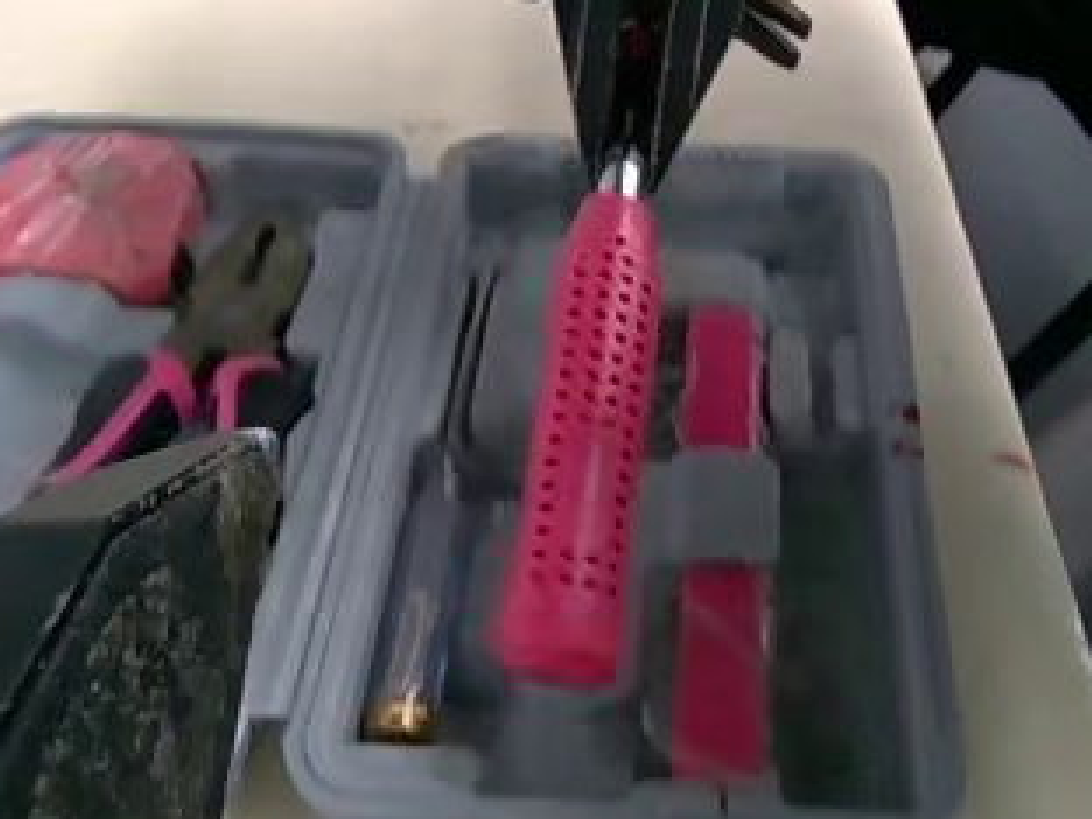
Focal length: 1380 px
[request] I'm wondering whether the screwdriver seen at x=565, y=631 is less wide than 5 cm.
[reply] yes
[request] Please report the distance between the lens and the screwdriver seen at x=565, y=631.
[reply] around 22.7 cm
